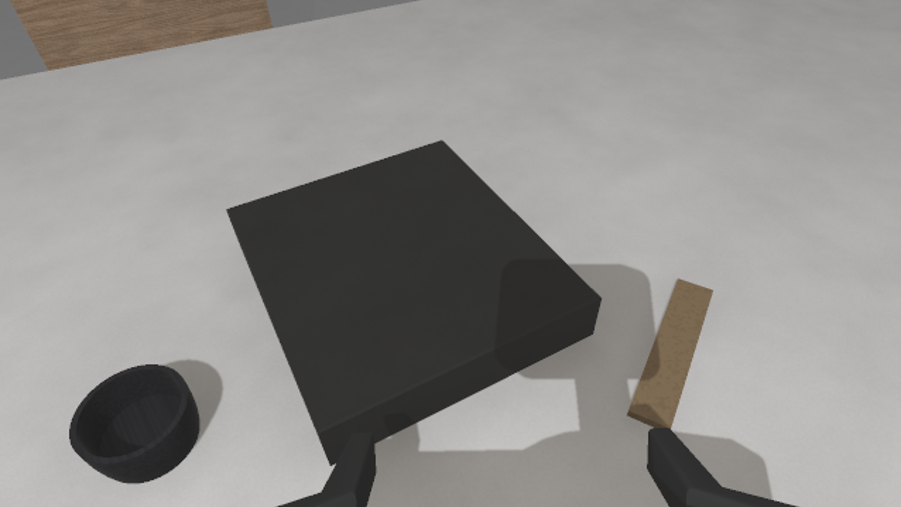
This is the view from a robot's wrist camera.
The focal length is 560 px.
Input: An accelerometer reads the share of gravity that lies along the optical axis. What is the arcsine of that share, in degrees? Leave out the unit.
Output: 44
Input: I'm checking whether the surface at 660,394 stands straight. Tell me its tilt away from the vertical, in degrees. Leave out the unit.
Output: 90
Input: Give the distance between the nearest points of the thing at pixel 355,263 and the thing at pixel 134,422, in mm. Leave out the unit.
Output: 31
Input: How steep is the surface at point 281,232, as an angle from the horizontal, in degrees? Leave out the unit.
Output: 0
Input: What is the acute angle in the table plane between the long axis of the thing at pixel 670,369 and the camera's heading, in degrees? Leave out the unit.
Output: 31
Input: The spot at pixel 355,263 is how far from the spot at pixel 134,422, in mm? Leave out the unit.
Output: 90
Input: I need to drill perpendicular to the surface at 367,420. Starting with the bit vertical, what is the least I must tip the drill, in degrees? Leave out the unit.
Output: 90
